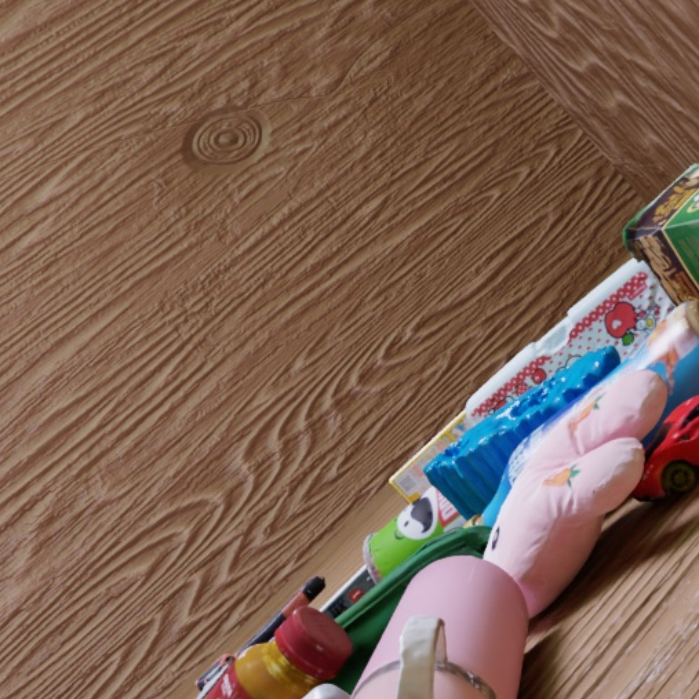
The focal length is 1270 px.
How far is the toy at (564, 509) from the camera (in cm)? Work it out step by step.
Edge pixels: (650, 369), (512, 579)
Physical size ~ 13.0 cm
Size in the image = sqrt((650 - 512)**2 + (579 - 369)**2) = 251 px
Distance = focal length * physical size / size in the image = 1270 * 13.0 / 251 = 65.8 cm
